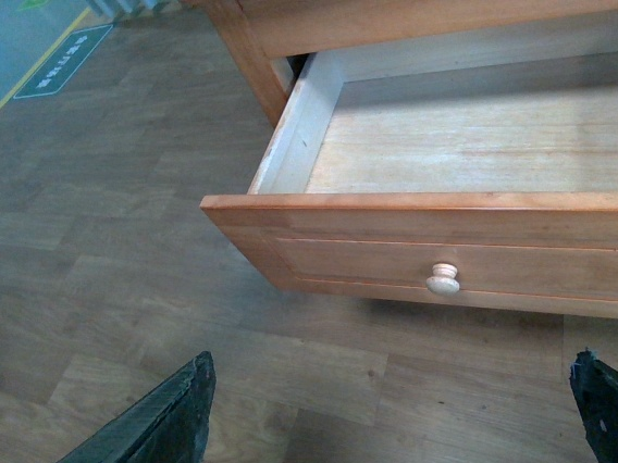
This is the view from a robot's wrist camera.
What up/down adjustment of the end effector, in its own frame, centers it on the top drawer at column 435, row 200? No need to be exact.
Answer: It's 3 cm down in the gripper's frame.
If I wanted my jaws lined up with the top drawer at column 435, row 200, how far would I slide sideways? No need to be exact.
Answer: 4 cm to the right, approximately.
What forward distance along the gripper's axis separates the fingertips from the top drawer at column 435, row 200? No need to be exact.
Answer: 18 cm in the pointing direction.
